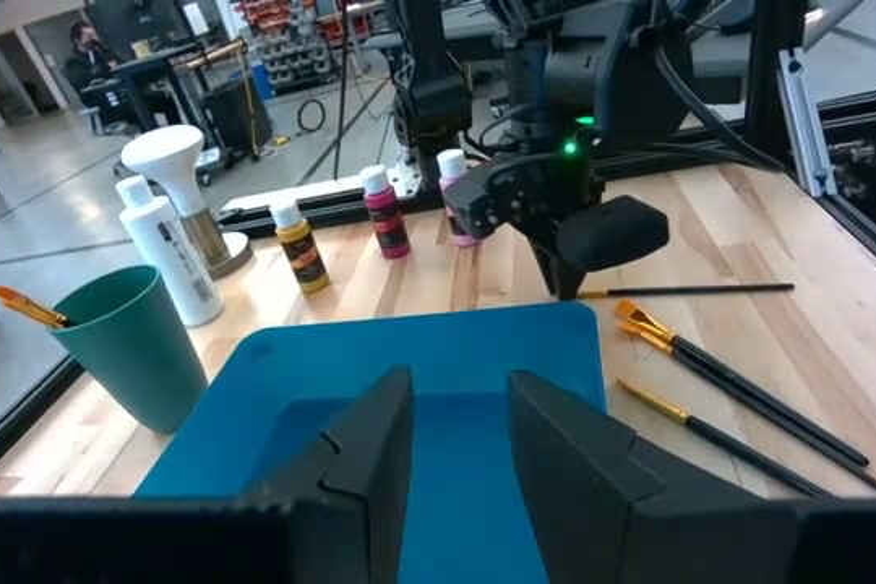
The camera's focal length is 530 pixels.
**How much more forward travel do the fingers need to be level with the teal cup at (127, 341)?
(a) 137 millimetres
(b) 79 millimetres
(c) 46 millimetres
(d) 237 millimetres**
d

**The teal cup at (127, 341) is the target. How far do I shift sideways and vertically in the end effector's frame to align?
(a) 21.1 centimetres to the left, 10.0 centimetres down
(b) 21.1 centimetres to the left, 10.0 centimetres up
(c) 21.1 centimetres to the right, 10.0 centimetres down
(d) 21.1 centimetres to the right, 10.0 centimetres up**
a

